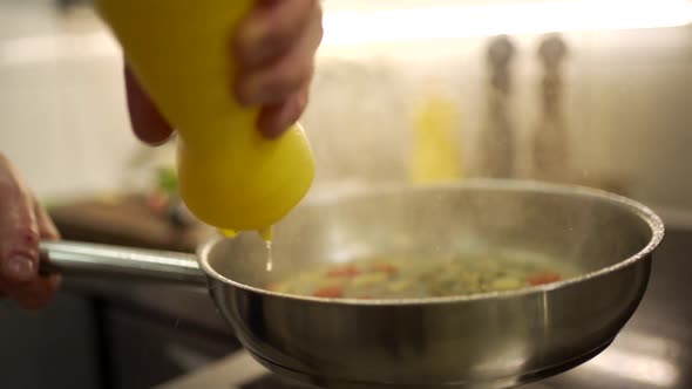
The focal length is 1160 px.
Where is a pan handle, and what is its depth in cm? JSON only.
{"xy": [120, 263], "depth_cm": 65.5}
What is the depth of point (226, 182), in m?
0.515
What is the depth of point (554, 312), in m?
0.533
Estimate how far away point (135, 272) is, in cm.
65.2
